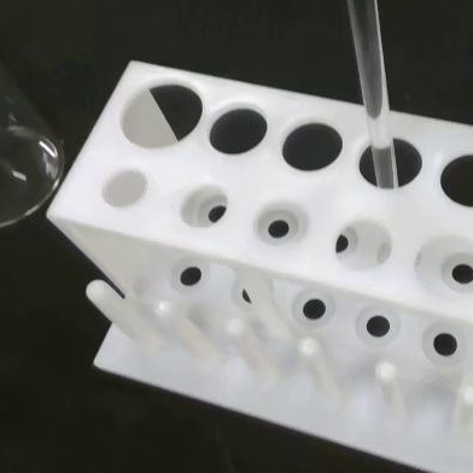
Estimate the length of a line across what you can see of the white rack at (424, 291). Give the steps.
Physical size ≈ 13.1 cm
Opposite edges: (355, 447), (418, 116)
Apparent size = sqrt((418 - 355)^2 + (447 - 116)^2) = 337 px
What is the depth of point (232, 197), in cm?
25.1
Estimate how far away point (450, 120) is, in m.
0.364
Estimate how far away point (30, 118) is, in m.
0.345
